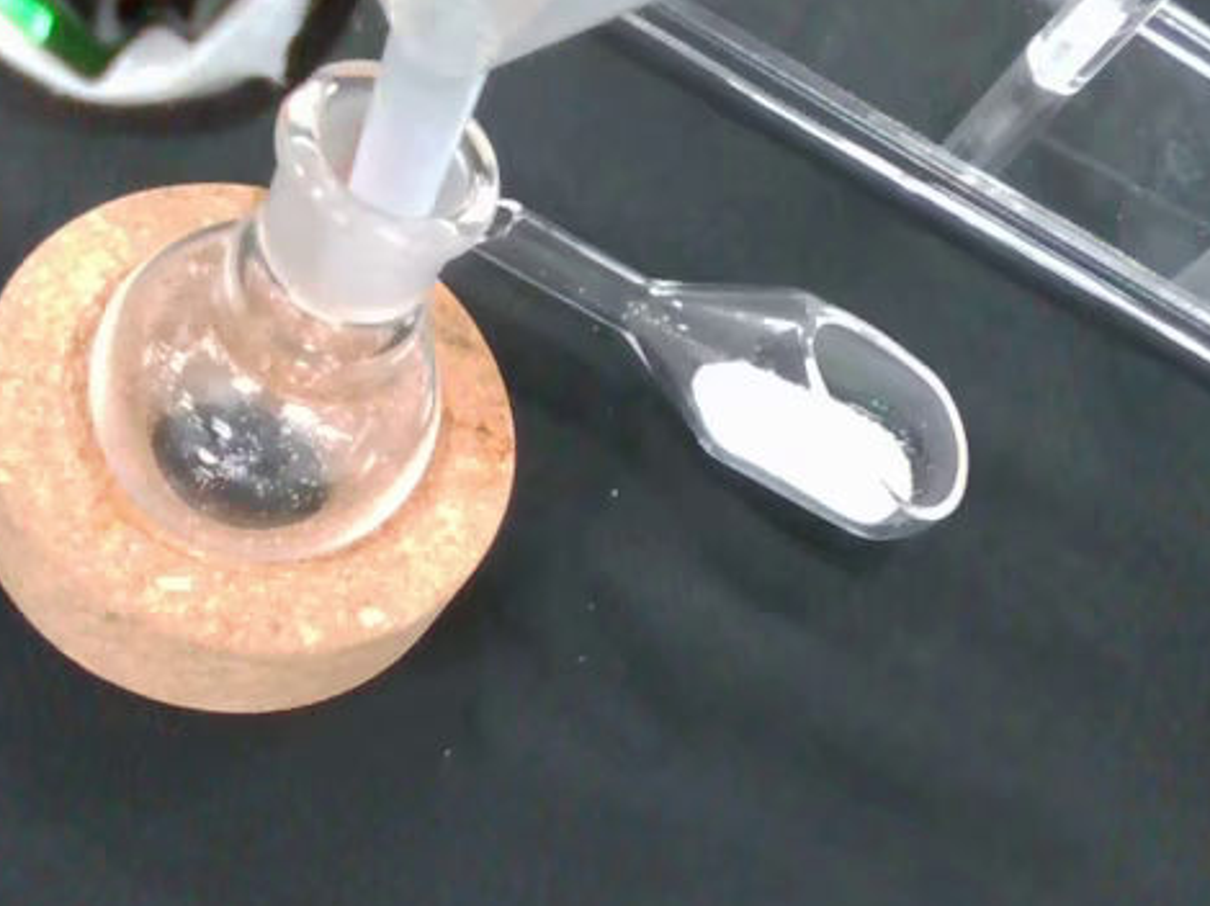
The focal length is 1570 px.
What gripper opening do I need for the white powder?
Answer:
1.9 cm.
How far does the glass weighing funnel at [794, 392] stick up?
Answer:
2.6 cm.
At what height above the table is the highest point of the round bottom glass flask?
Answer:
9.0 cm.
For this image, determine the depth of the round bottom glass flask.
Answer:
21.5 cm.
